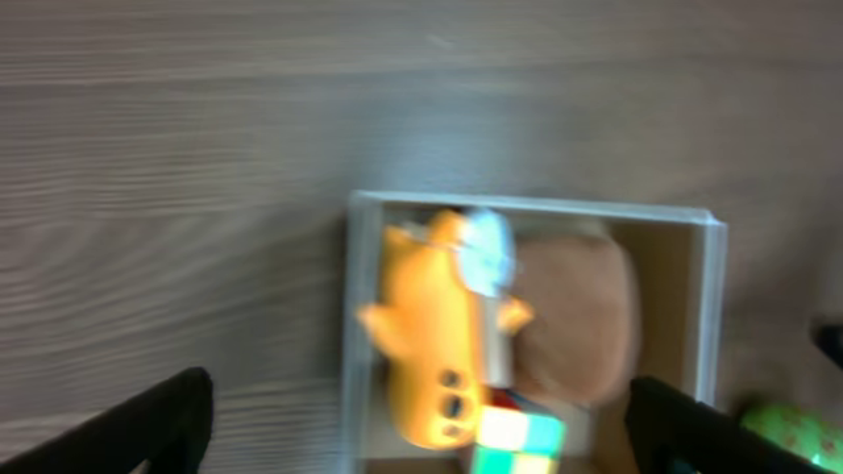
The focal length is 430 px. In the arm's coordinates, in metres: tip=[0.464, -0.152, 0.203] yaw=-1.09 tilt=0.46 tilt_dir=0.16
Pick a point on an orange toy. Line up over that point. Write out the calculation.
Orange toy: pixel (423, 327)
Going straight down, the gripper lands at: (379, 287)
Gap right in the image ≈ 0.024 m
Gap up in the image ≈ -0.021 m
Image right, in the arm's axes = (cos(yaw), sin(yaw)) = (cos(-1.09), sin(-1.09)) = (0.462, -0.887)
Image up, in the arm's axes = (-sin(yaw), cos(yaw)) = (0.887, 0.462)
Move = gap right × image right + gap up × image up = 0.024 × (0.462, -0.887) + (-0.021) × (0.887, 0.462) = (-0.008, -0.031) m
New position = tip + move = (0.464, -0.152) + (-0.008, -0.031) = (0.456, -0.183) m
Length of the move = √((-0.008)² + (-0.031)²) = 0.032 m
Lined up to begin with (within 0.02 m)? 0.032 ≥ 0.02, so no
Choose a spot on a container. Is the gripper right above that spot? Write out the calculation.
Container: pixel (672, 237)
Going straight down, the gripper lands at: (379, 287)
Gap right in the image ≈ 0.166 m
Gap up in the image ≈ 0.032 m
Image right, in the arm's axes = (cos(yaw), sin(yaw)) = (cos(-1.09), sin(-1.09)) = (0.462, -0.887)
Image up, in the arm's axes = (-sin(yaw), cos(yaw)) = (0.887, 0.462)
Move = gap right × image right + gap up × image up = 0.166 × (0.462, -0.887) + 0.032 × (0.887, 0.462) = (0.105, -0.132) m
New position = tip + move = (0.464, -0.152) + (0.105, -0.132) = (0.569, -0.284) m
Length of the move = √(0.105² + (-0.132)²) = 0.169 m
Lined up (within 0.02 m)? 0.169 ≥ 0.02, so no
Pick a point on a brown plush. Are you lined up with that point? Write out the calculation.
Brown plush: pixel (574, 282)
Going straight down, the gripper lands at: (379, 287)
Gap right in the image ≈ 0.106 m
Gap up in the image ≈ 0.007 m
Image right, in the arm's axes = (cos(yaw), sin(yaw)) = (cos(-1.09), sin(-1.09)) = (0.462, -0.887)
Image up, in the arm's axes = (-sin(yaw), cos(yaw)) = (0.887, 0.462)
Move = gap right × image right + gap up × image up = 0.106 × (0.462, -0.887) + 0.007 × (0.887, 0.462) = (0.055, -0.091) m
New position = tip + move = (0.464, -0.152) + (0.055, -0.091) = (0.519, -0.243) m
Length of the move = √(0.055² + (-0.091)²) = 0.106 m
Lined up (within 0.02 m)? 0.106 ≥ 0.02, so no
